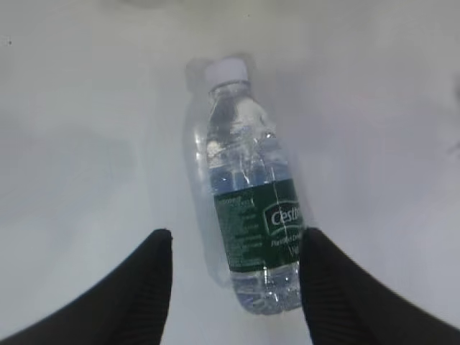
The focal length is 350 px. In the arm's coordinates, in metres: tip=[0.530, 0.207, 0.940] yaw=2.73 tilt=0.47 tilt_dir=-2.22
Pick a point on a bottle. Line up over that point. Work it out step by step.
Bottle: pixel (252, 215)
Spot straight below the gripper: (208, 219)
Gap right in the picture ≈ 0.025 m
Gap up in the picture ≈ 0.006 m
Picture right, in the arm's axes = (cos(yaw), sin(yaw)) = (cos(2.73), sin(2.73)) = (-0.916, 0.400)
Picture up, in the arm's axes = (-sin(yaw), cos(yaw)) = (-0.400, -0.916)
Move = gap right · picture right + gap up · picture up = 0.025 · (-0.916, 0.400) + 0.006 · (-0.400, -0.916) = (-0.025, 0.005) m
Goal = tip + move = (0.530, 0.207) + (-0.025, 0.005) = (0.505, 0.212) m
Length of the move = √((-0.025)² + 0.005²) = 0.025 m
Lined up before moving (within 0.02 m)? 0.025 ≥ 0.02, so no
